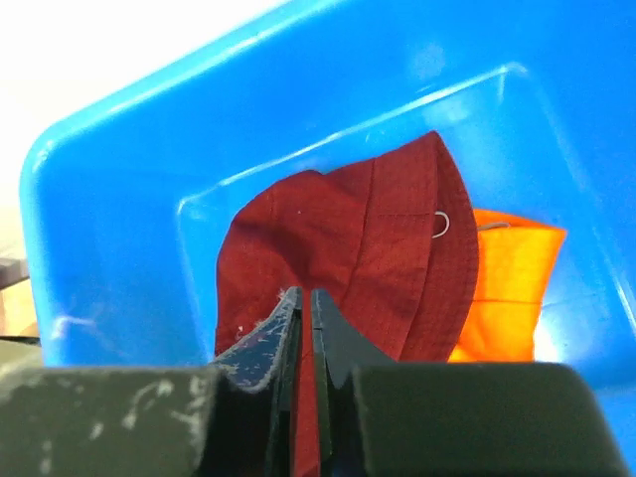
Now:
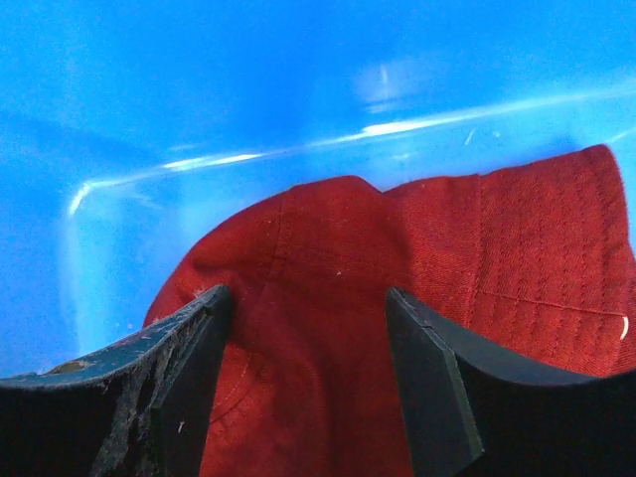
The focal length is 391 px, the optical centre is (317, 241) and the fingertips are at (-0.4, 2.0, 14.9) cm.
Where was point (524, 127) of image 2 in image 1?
[397, 125]
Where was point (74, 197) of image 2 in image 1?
[177, 208]
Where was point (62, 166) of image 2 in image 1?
[170, 193]
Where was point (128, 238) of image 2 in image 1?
[207, 224]
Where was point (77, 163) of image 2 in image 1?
[176, 191]
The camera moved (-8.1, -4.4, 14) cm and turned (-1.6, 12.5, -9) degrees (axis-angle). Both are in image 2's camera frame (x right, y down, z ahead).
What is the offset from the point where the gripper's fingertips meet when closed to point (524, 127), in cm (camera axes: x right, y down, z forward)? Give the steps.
Match in image 1: (397, 125)
Lens distortion: small
Corrected for the turn = (397, 125) rotated by (1.6, -12.5, 9) degrees = (329, 123)
Shift in x = 329 − 524 = -195 px
Pixels from centre = 329 − 317 = 12 px
Depth = (focal length × move right − pixels from centre × move ahead) ÷ shift = (391 × (-8.1) − 12 × 14) ÷ (-195) = (-3167.1 − 168) ÷ (-195) = -3335.1 ÷ (-195) = 17.1 cm
Right of the camera = (x − centre x) × depth ÷ focal length = (524 − 317) × 17.1 ÷ 391 = 9.1 cm
Down from the camera = (y − centre y) × depth ÷ focal length = (127 − 241) × 17.1 ÷ 391 = -5.0 cm
Offset = (right, down, depth) − fingertips = (9.1, -5.0, 17.1) − (-0.4, 2.0, 14.9) = (9.5, -7.0, 2.2) cm
Between the fingers? no
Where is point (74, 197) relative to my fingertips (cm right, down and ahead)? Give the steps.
Match in image 1: (177, 208)
Lens distortion: small
Corrected for the turn = (177, 208) rotated by (1.6, -12.5, 9) degrees = (79, 161)
Shift in y = 161 − 197 = -36 px
Pixels from centre = 161 − 241 = -80 px
Depth = (focal length × move down − pixels from centre × move ahead) ÷ shift = (391 × (-4.4) − (-80) × 14) ÷ (-36) = (-1720.4 − (-1120)) ÷ (-36) = -600.4 ÷ (-36) = 16.7 cm
Right of the camera ≈ -10.6 cm
Down from the camera ≈ -1.9 cm
Offset = (right, down, depth) − fingertips = (-10.6, -1.9, 16.7) − (-0.4, 2.0, 14.9) = (-10.2, -3.9, 1.8) cm
Between the fingers? no
